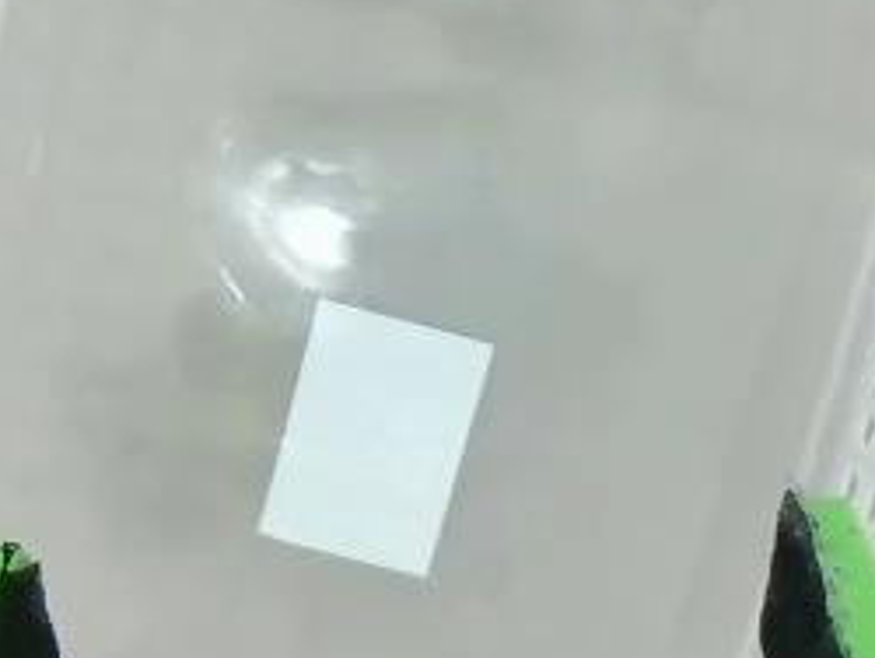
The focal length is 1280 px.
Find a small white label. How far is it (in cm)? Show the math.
Location: (379, 446)
Edges: (344, 557), (405, 323)
Size in the image = sqrt((405 - 344)**2 + (557 - 323)**2) = 242 px
True size ~ 5.1 cm
Depth = focal length * true size / size in the image = 1280 * 5.1 / 242 = 27.0 cm
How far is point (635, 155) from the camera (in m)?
0.247
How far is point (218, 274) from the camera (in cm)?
25.0
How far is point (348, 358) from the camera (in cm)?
25.2
